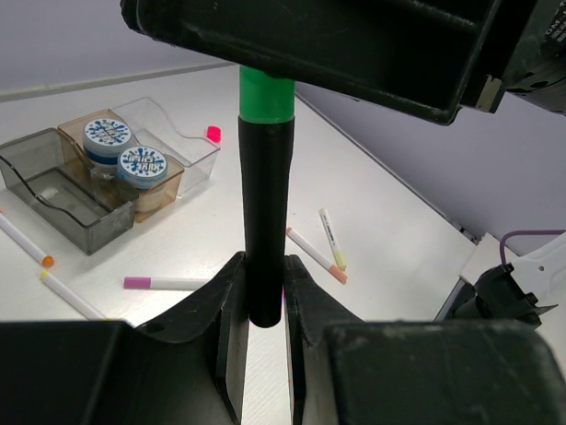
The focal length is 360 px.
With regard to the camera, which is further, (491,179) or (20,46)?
(491,179)

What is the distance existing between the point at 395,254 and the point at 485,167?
29.0 centimetres

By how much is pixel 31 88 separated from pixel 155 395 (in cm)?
73.6

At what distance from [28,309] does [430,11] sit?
45.1cm

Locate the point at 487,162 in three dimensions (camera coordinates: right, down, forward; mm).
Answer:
(417, -101, 735)

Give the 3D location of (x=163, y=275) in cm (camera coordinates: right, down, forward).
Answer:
(-15.4, 8.1, 46.1)

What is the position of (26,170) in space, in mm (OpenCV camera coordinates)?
(-335, -55, 465)

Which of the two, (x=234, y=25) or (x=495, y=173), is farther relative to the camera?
(x=495, y=173)

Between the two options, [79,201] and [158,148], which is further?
[158,148]

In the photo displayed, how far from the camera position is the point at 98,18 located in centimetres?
61.6

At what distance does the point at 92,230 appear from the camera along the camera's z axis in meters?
0.412

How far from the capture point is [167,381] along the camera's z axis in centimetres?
4.2

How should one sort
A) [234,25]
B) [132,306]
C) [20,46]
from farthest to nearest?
[20,46] → [132,306] → [234,25]

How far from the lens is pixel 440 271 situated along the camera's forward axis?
65.7 centimetres

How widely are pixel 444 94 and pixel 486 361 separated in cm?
7.7

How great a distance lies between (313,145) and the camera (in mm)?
784

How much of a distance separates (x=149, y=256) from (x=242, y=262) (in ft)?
1.246

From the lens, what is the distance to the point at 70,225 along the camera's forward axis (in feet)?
1.394

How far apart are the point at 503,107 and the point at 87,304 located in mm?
760

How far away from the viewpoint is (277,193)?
111 millimetres

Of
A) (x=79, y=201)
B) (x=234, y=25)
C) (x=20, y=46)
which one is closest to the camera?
(x=234, y=25)

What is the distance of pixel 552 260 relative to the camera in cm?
43.1

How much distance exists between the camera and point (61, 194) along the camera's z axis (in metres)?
0.485
